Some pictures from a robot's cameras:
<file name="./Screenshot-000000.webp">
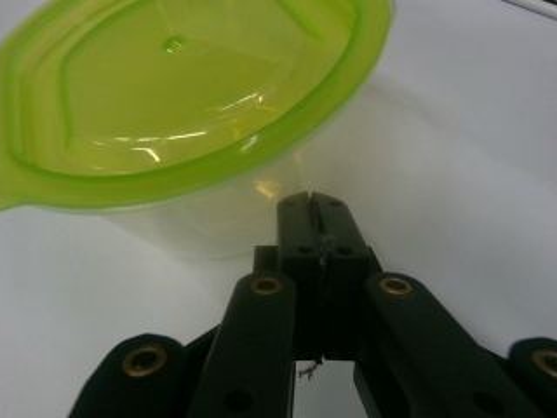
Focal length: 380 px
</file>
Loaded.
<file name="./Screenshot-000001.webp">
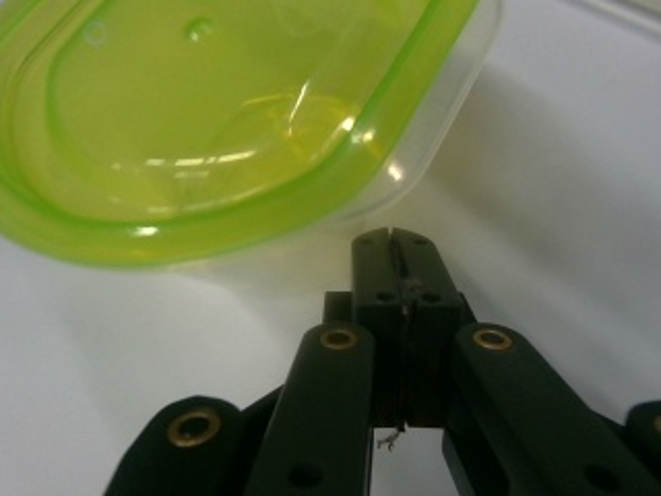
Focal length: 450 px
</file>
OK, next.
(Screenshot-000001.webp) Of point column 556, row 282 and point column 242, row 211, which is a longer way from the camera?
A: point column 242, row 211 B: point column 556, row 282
A

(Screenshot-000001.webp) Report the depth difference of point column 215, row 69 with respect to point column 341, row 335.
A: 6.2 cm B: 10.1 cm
B

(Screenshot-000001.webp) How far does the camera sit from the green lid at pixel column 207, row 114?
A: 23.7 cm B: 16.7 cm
B

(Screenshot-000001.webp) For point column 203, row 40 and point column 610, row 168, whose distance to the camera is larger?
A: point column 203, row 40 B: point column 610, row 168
A

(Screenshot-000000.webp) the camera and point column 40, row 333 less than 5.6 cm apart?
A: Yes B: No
B

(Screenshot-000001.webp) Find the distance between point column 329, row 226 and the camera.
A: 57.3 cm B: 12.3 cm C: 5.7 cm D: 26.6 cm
B

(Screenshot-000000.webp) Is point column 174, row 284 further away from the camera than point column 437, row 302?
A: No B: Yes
B

